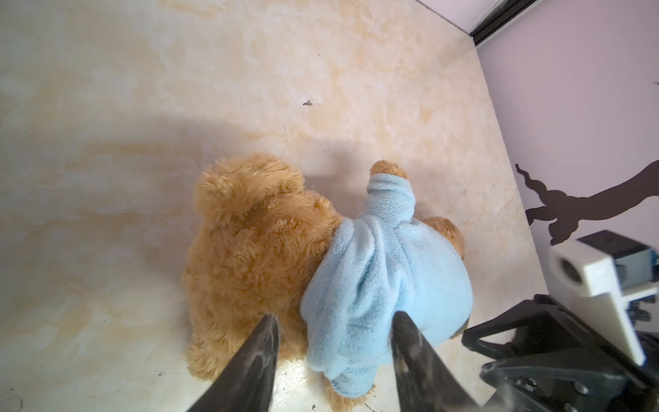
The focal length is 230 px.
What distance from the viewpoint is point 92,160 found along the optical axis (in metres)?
0.17

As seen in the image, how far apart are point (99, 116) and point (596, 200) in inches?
33.41

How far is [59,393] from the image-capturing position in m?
0.14

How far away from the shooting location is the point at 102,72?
18.0 centimetres

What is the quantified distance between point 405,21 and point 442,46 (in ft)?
0.41

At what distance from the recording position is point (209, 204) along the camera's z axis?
126mm

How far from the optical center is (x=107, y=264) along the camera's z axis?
15.8 cm

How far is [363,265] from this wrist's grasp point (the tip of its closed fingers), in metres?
0.04

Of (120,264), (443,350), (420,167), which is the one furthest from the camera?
(420,167)

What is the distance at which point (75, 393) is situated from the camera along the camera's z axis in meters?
0.14

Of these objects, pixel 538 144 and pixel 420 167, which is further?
pixel 538 144

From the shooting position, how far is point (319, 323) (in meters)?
0.11

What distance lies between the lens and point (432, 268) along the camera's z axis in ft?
0.49

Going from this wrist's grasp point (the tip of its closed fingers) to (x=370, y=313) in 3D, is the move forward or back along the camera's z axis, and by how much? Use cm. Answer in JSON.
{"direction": "forward", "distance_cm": 1.9}

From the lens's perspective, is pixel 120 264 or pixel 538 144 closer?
pixel 120 264

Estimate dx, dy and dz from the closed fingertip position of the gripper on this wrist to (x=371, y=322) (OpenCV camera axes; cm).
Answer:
(2.0, 0.6, 1.7)

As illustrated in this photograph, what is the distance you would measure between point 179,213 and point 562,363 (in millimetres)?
318

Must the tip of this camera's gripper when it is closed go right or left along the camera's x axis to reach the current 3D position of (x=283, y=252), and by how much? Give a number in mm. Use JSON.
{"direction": "left", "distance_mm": 26}

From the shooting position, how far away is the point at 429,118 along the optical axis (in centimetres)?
42.5

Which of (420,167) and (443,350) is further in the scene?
(420,167)

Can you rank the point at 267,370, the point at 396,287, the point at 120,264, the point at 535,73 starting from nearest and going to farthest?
the point at 267,370 → the point at 396,287 → the point at 120,264 → the point at 535,73

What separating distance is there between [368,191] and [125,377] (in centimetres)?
20.5

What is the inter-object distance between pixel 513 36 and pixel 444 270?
30.65 inches

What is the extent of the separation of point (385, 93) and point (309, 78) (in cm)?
14.0

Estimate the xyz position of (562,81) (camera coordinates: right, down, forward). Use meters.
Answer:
(0.554, -0.258, 0.554)

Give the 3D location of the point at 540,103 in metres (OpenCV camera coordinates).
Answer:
(0.532, -0.222, 0.589)

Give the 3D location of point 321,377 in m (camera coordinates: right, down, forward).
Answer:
(-0.011, 0.159, 0.216)
